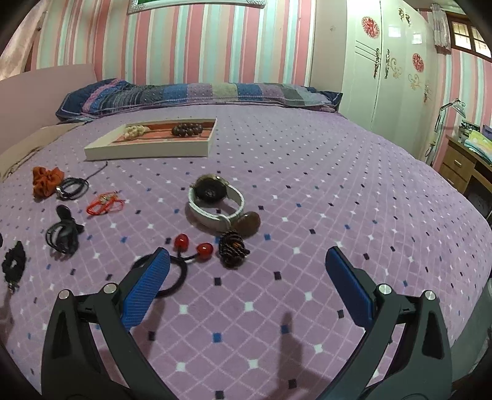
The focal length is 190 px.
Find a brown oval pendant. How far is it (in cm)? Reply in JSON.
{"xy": [248, 224], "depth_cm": 19.9}
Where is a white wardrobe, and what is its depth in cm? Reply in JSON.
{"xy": [380, 61], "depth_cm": 101.2}
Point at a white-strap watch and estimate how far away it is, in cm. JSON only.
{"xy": [211, 188], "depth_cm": 23.4}
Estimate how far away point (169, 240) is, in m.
0.186
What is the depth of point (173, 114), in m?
0.797
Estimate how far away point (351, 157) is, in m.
0.457
